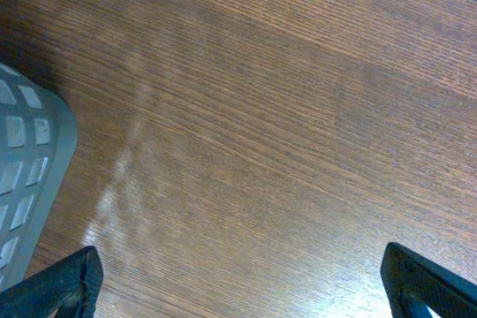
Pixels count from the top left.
the grey basket at (18, 123) horizontal offset from tool tip (centimetres; use signs: + is left): 14.0
Up or down in image to aim the fingers at the grey basket at (18, 123): up
the grey basket at (18, 123) ahead of fingertips along the approach axis (centimetres): 9.8
